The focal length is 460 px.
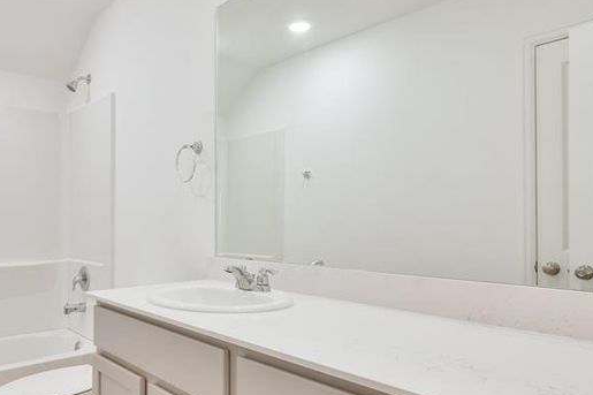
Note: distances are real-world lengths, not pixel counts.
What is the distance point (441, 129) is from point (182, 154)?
1205mm

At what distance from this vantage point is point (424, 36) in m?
1.44

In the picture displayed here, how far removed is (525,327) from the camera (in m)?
1.19

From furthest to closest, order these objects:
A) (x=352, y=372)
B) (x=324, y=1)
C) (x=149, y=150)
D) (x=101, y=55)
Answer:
(x=101, y=55), (x=149, y=150), (x=324, y=1), (x=352, y=372)

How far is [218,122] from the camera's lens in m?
1.99

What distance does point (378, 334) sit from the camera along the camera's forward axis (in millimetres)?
1081

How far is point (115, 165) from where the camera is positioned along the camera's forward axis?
102 inches

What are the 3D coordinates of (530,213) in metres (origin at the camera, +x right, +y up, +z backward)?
(0.54, -0.05, -1.22)

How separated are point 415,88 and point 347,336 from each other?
78 cm

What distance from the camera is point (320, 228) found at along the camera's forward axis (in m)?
1.62

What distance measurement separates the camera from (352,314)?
4.26ft

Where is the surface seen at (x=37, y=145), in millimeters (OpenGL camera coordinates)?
(-1867, 376, -3039)

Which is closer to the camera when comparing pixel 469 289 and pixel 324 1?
pixel 469 289

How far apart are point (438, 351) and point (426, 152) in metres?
0.63

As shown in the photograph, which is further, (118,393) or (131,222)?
(131,222)

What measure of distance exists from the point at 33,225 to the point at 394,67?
8.82 ft

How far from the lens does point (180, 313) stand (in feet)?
3.95

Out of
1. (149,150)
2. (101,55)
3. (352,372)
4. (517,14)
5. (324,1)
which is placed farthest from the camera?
(101,55)

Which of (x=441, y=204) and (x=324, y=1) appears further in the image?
(x=324, y=1)

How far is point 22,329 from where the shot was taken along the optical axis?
2819 millimetres

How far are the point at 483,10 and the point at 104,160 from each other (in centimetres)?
215

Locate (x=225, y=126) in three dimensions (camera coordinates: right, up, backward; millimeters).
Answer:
(-320, 303, -1968)

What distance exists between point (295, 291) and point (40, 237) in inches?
89.7
